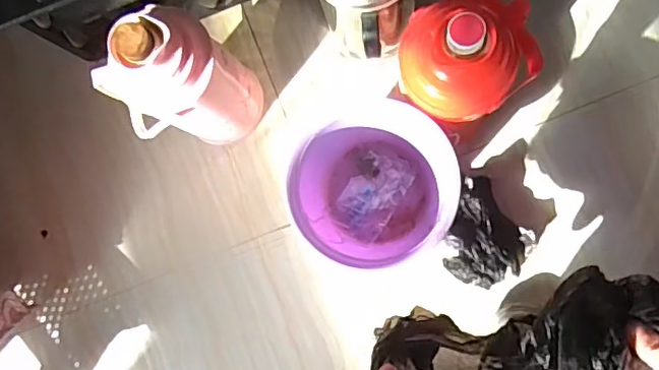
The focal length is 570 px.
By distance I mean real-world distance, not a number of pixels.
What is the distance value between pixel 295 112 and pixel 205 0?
0.26 meters

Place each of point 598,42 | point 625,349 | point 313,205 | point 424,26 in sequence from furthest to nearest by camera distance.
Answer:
point 598,42 → point 313,205 → point 424,26 → point 625,349

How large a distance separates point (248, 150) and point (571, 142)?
0.59 metres

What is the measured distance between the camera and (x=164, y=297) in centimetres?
108.6

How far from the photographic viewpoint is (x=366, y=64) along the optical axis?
3.336ft

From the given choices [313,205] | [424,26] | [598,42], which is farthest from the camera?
[598,42]

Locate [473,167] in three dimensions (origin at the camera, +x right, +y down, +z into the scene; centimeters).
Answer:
(25.8, -3.2, 102.4)

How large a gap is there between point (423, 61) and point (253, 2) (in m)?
0.49

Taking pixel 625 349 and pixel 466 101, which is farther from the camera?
pixel 466 101

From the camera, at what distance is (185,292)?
1081mm

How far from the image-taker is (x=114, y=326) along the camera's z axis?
1.11 meters

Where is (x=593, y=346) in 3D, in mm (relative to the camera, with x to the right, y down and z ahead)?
(203, 124, 439)

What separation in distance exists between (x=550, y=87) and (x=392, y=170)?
0.32 m

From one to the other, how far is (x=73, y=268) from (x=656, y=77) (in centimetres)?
113.2

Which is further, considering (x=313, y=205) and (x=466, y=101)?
(x=313, y=205)

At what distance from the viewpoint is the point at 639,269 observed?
3.204ft

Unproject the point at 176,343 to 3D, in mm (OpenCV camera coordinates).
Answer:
(-288, 298, 1076)

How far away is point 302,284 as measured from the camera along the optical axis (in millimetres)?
1059

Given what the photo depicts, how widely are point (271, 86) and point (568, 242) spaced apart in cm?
60.8

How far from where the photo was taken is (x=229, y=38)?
1091 mm

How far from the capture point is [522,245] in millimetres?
970

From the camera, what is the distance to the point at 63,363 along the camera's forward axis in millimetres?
1098

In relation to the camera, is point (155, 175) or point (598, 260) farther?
point (155, 175)
